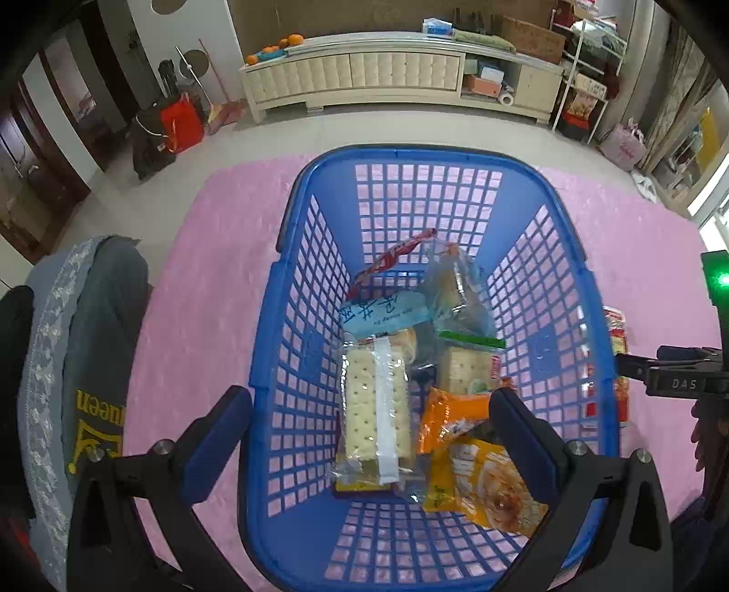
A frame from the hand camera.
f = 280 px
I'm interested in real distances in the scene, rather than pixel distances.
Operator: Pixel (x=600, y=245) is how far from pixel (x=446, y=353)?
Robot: 30.6 centimeters
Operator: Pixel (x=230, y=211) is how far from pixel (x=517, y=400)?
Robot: 38.5 centimeters
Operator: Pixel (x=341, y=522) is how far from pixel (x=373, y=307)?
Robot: 16.4 centimeters
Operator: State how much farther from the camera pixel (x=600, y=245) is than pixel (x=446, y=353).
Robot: 8.8 centimeters
